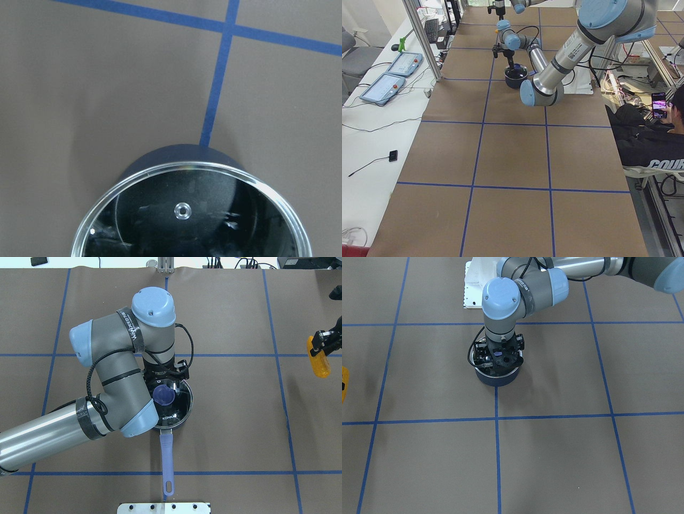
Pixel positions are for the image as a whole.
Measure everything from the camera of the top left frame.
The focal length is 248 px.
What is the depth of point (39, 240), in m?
0.271
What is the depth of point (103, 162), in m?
0.257
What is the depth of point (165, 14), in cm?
23.3
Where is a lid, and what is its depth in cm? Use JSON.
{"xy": [187, 215], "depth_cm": 24.9}
